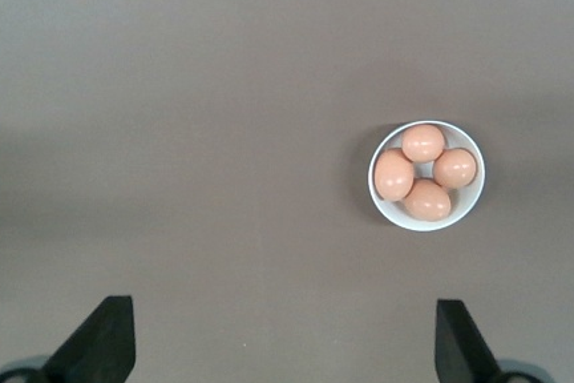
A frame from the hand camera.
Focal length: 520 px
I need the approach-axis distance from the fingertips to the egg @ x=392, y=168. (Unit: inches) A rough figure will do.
14 in.
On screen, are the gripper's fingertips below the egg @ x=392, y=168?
Yes.
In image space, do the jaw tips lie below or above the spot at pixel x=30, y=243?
Below.
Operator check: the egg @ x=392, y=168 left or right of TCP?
Right.
